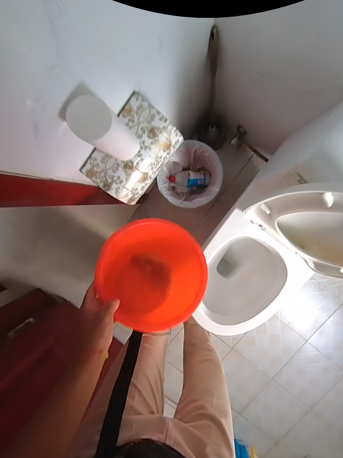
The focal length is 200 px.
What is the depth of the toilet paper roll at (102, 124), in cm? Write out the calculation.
Endpoints: (72, 100), (130, 159)
Actual size ≈ 14.4 cm
Apparent size = √((130 - 72)² + (159 - 100)²) = 83 px
Depth = focal length · actual size / apparent size = 200 · 14.4 / 83 = 34.7 cm
